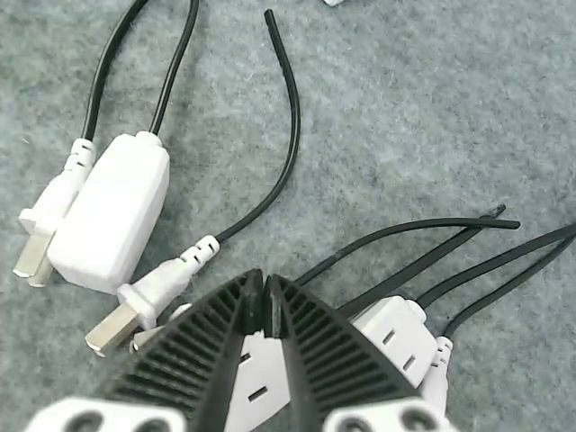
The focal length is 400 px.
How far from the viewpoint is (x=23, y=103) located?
0.156 m

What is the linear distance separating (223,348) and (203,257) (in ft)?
0.191

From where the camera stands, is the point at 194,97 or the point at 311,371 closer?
the point at 311,371

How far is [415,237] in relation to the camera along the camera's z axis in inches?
7.40

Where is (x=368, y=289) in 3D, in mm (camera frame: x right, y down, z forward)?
(31, 31, 174)

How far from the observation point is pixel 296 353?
0.095 meters

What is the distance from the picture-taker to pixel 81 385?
134mm

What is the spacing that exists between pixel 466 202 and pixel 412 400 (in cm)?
14.4

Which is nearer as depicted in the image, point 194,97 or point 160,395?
point 160,395

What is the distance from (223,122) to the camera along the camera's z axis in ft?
0.582

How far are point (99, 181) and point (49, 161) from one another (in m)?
0.039

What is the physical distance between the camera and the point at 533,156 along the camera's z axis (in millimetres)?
225

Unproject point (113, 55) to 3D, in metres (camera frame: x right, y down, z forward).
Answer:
(-0.077, -0.068, 0.172)

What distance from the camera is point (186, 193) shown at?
163 millimetres

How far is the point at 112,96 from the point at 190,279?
8.4 centimetres

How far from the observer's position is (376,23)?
22.1 cm

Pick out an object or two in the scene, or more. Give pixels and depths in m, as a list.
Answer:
- loose plug (157, 290): 0.131 m
- white socket (396, 328): 0.153 m
- long socket block (109, 211): 0.126 m

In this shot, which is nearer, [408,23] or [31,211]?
[31,211]
